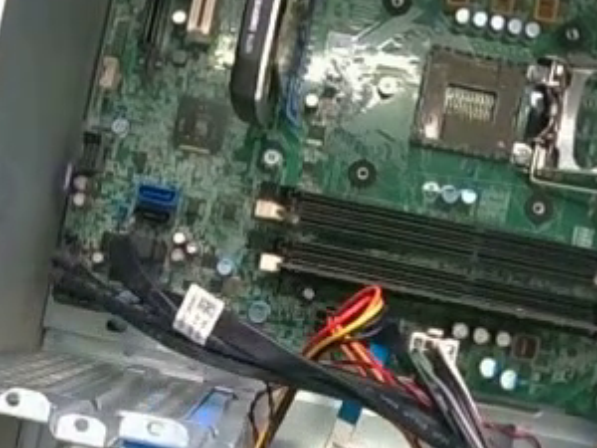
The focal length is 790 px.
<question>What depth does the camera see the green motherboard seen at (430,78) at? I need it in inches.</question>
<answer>Its depth is about 13.3 in.</answer>
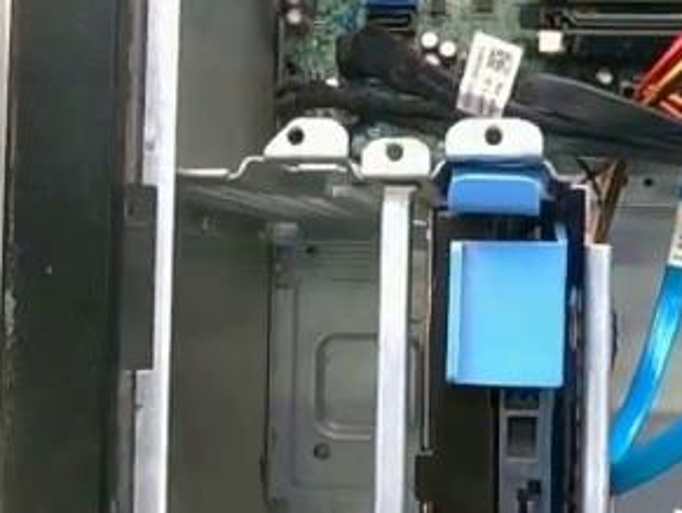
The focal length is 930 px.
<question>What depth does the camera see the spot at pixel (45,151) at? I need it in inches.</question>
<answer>Its depth is about 6.4 in.</answer>
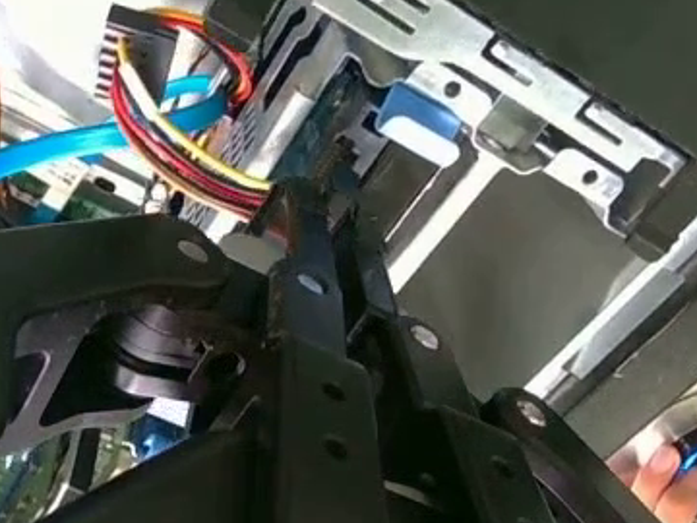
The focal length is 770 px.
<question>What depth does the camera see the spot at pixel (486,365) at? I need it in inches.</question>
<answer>Its depth is about 9.3 in.</answer>
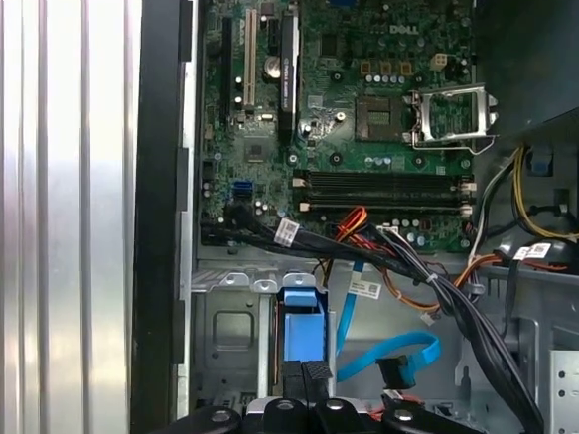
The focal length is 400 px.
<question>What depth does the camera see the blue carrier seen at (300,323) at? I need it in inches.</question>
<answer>Its depth is about 8.2 in.</answer>
